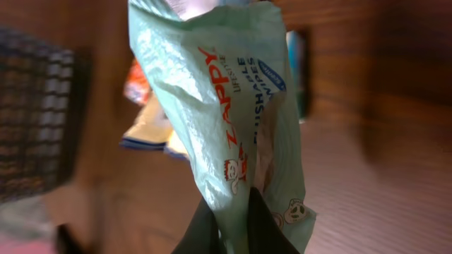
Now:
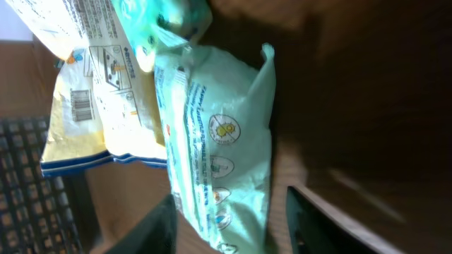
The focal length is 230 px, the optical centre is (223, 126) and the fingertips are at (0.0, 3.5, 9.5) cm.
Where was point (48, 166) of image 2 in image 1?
[129, 139]
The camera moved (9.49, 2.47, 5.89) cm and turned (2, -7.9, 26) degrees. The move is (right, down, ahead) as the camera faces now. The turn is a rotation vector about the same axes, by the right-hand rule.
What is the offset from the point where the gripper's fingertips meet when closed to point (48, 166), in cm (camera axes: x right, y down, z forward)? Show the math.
Match in image 1: (129, 139)
Lens distortion: small
Without the rotation = (129, 139) rotated by (-2, 7.9, -26) degrees = (179, 178)
Shift in x = 179 - 48 = 131 px
Pixels from centre = 179 - 223 = -44 px
Depth = (focal length * move right - pixels from centre * move ahead) / shift = (230 * 9.49 - (-44) * 5.89) / 131 = (2182.7 - (-259.16)) / 131 = 2441.86 / 131 = 18.6 cm
Right of the camera ≈ -14.4 cm
Down from the camera ≈ 3.3 cm
Offset = (right, down, depth) - fingertips = (-14.4, 3.3, 18.6) - (0.0, 3.5, 9.5) = (-14.4, -0.2, 9.1) cm
If I closed now, would that point be between the fingertips? no
